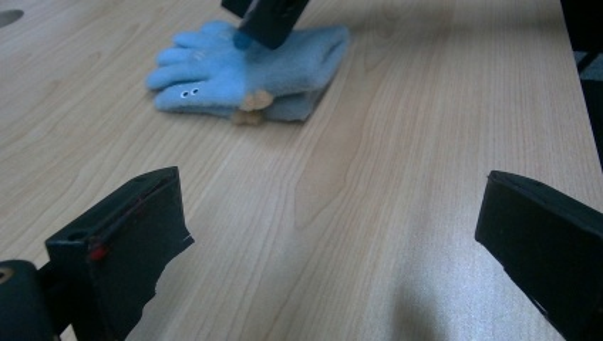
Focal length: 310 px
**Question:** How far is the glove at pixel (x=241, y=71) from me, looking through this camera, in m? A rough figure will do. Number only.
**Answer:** 0.18

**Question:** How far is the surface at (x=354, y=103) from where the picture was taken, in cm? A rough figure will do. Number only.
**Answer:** 19

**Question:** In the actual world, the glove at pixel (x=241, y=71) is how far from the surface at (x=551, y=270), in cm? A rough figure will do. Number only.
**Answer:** 17

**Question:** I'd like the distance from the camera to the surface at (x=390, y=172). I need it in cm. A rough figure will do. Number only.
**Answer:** 16

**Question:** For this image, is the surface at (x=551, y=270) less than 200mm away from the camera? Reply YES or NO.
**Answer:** YES

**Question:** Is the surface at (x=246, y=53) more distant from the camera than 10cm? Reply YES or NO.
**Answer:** YES

